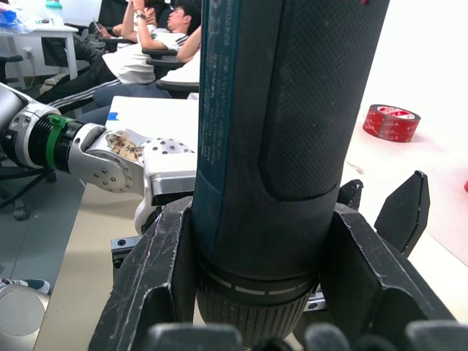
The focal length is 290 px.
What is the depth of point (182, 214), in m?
0.077
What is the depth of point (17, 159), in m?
0.281
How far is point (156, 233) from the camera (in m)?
0.069
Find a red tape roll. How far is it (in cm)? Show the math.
Location: (387, 122)
Endpoints: (367, 115), (415, 131)
Apparent span = √((415 - 367)² + (131 - 115)²) = 51 px
True span ≈ 10.3 cm
Distance = focal length · true span / apparent span = 290 · 10.3 / 51 = 58.6 cm
